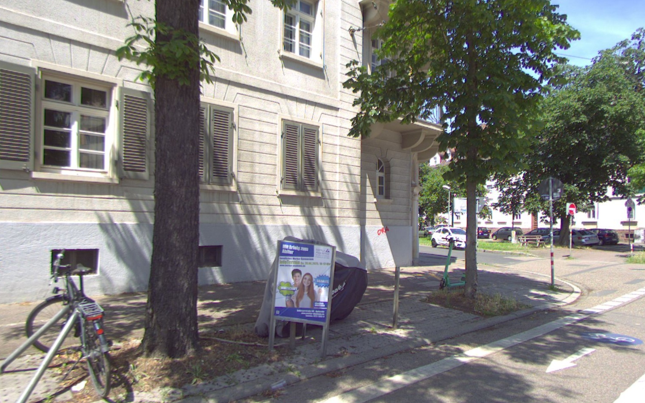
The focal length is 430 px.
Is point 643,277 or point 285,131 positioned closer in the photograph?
point 285,131

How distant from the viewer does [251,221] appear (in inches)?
387

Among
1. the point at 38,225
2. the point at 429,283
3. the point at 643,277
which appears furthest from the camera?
the point at 643,277

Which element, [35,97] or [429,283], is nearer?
[35,97]

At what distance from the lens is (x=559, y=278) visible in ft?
43.0

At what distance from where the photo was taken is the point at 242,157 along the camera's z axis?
9730mm

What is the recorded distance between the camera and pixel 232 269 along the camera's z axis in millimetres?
9382

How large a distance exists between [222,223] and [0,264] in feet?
13.3

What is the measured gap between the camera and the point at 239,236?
9594mm

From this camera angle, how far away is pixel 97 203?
764cm

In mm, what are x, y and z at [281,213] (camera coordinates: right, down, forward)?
(-1000, 280, 10457)

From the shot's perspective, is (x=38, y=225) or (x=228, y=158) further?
(x=228, y=158)

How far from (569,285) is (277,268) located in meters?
9.85

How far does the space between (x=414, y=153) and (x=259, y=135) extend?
716cm

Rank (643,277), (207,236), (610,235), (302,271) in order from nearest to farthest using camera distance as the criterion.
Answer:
(302,271)
(207,236)
(643,277)
(610,235)

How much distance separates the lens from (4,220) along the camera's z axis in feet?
21.9

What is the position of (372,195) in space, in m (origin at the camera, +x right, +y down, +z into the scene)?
(1.50, -0.16, 13.06)

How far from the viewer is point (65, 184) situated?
288 inches

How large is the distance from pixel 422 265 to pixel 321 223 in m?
4.72

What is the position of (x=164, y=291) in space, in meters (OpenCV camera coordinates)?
(-2.97, 1.64, 7.85)

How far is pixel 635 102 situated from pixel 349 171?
23.0 meters

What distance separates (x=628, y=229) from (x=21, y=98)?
4530cm

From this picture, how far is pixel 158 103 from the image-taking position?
4.40 metres
